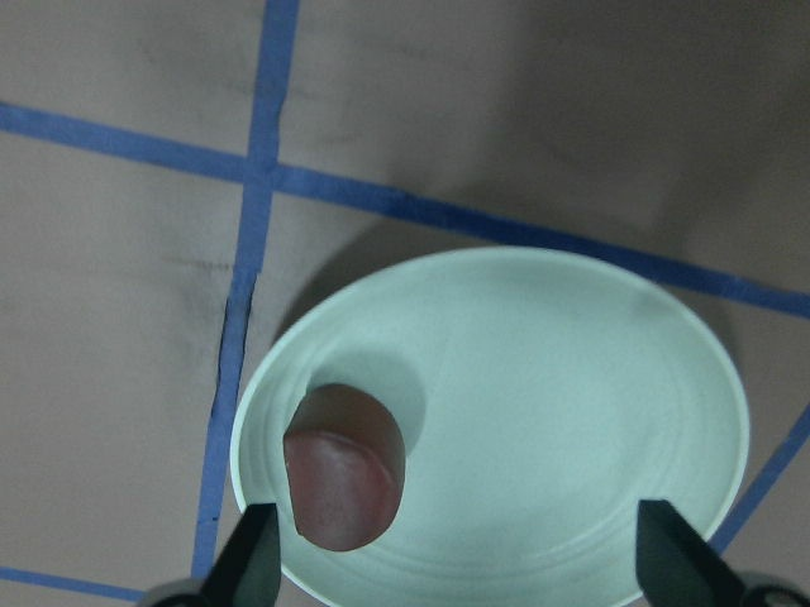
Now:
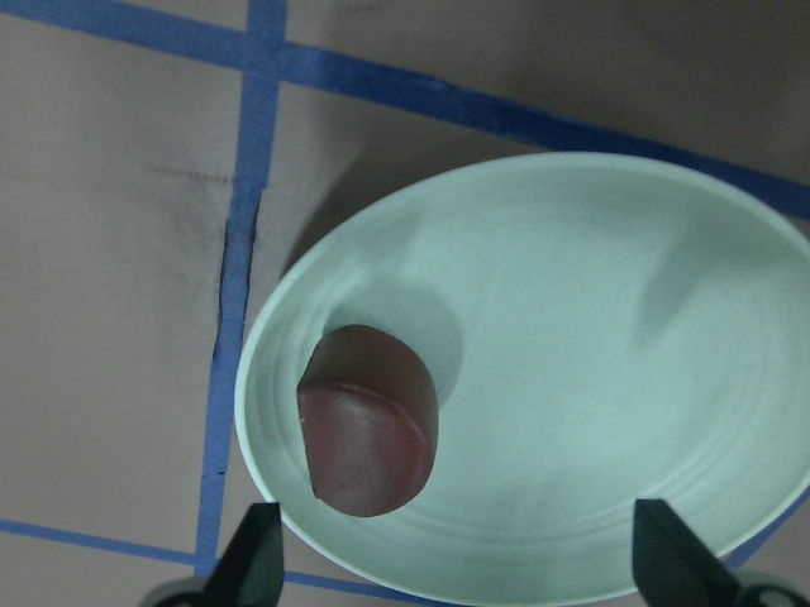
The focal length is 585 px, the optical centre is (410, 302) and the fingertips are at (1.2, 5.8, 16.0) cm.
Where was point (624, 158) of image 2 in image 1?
[543, 250]
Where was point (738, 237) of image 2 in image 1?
[640, 308]
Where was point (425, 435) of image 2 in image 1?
[391, 476]
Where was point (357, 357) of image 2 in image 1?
[335, 409]
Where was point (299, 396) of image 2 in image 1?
[285, 444]
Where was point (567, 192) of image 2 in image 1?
[504, 274]
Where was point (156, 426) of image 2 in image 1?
[157, 477]
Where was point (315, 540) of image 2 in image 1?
[299, 578]
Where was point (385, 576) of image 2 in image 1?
out of view
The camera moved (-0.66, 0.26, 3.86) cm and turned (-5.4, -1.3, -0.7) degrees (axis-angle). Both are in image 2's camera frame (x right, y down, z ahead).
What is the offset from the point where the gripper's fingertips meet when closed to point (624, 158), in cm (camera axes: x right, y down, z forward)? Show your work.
Match in image 1: (543, 250)
Lens distortion: small
Without the rotation = (543, 250) rotated by (5.4, 1.3, 0.7) degrees = (560, 195)
Shift in x = 560 − 624 = -64 px
Pixels from centre = 560 − 410 = 150 px
Depth = (focal length × move right − pixels from centre × move ahead) ÷ shift = (585 × (-0.66) − 150 × 3.86) ÷ (-64) = (-386.1 − 579) ÷ (-64) = -965.1 ÷ (-64) = 15.1 cm
Right of the camera = (x − centre x) × depth ÷ focal length = (624 − 410) × 15.1 ÷ 585 = 5.5 cm
Down from the camera = (y − centre y) × depth ÷ focal length = (158 − 302) × 15.1 ÷ 585 = -3.7 cm
From the fingertips = (right, down, depth) − fingertips = (5.5, -3.7, 15.1) − (1.2, 5.8, 16.0) = (4.3, -9.5, -0.9) cm
Between the fingers? no
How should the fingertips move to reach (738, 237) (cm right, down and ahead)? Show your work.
Match in image 1: (640, 308)
Lens distortion: small
Without the rotation = (640, 308) rotated by (5.4, 1.3, 0.7) degrees = (657, 255)
Shift in x = 657 − 738 = -81 px
Pixels from centre = 657 − 410 = 247 px
Depth = (focal length × move right − pixels from centre × move ahead) ÷ shift = (585 × (-0.66) − 247 × 3.86) ÷ (-81) = (-386.1 − 953.42) ÷ (-81) = -1339.52 ÷ (-81) = 16.5 cm
Right of the camera = (x − centre x) × depth ÷ focal length = (738 − 410) × 16.5 ÷ 585 = 9.3 cm
Down from the camera = (y − centre y) × depth ÷ focal length = (237 − 302) × 16.5 ÷ 585 = -1.8 cm
From the fingertips = (right, down, depth) − fingertips = (9.3, -1.8, 16.5) − (1.2, 5.8, 16.0) = (8.1, -7.6, 0.5) cm
Between the fingers? no
